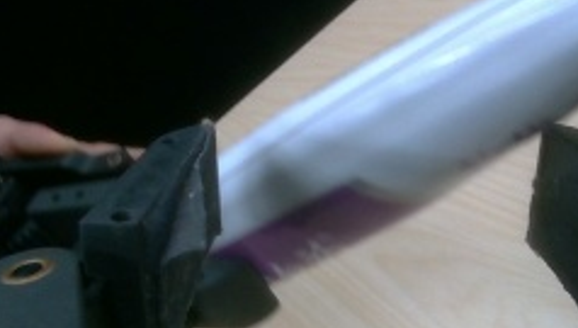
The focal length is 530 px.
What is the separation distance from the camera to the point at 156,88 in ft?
3.805

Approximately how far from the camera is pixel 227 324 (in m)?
0.147

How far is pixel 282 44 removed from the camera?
129.6 cm

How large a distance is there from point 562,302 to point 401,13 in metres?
0.335

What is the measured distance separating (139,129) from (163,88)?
107mm

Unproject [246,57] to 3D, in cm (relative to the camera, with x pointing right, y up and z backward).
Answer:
(-9.9, 25.5, -125.0)

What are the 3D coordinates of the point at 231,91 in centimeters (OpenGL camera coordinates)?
(-13.3, 17.3, -125.2)

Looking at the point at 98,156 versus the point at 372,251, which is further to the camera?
the point at 372,251

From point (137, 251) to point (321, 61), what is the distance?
17.75 inches

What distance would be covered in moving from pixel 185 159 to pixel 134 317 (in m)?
0.025

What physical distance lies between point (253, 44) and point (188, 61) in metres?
0.167

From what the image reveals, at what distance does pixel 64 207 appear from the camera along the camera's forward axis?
0.180 m

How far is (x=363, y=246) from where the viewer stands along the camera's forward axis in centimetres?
30.2

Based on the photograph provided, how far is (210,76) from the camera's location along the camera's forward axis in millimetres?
1213

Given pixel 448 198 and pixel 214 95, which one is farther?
pixel 214 95

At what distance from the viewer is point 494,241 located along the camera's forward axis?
256mm

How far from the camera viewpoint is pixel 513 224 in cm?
25.6

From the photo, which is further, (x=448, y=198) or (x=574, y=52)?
(x=448, y=198)

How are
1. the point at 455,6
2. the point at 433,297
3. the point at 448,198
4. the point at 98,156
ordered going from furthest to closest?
the point at 455,6 > the point at 448,198 > the point at 433,297 > the point at 98,156

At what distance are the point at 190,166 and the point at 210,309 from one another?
0.071 meters

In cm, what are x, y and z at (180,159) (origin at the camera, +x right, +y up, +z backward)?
(-1.7, 0.1, -8.4)

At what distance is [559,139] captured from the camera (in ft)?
0.276

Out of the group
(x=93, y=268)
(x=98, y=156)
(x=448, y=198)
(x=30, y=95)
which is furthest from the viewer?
(x=30, y=95)
